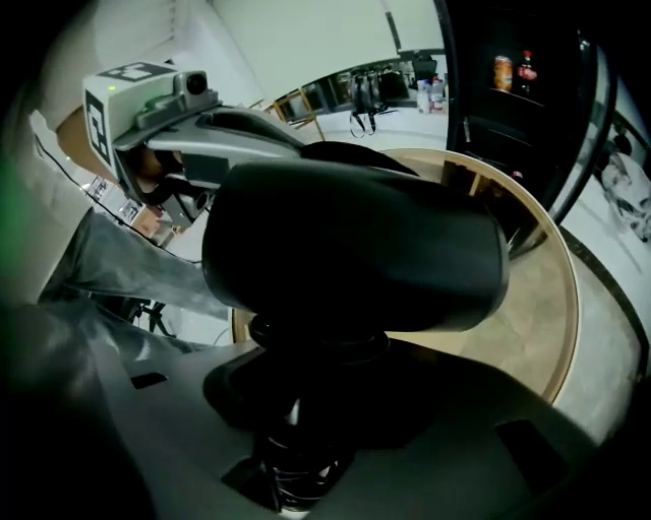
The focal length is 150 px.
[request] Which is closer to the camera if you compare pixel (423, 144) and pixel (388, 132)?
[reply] Between pixel (423, 144) and pixel (388, 132), the lens is nearest to pixel (423, 144).
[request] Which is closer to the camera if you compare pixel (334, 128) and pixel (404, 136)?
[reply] Between pixel (334, 128) and pixel (404, 136), the lens is nearest to pixel (404, 136).
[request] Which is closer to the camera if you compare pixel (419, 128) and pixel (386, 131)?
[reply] Between pixel (419, 128) and pixel (386, 131), the lens is nearest to pixel (419, 128).
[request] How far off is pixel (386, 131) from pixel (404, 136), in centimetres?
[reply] The real-world distance between pixel (404, 136) and pixel (386, 131) is approximately 13.8cm.
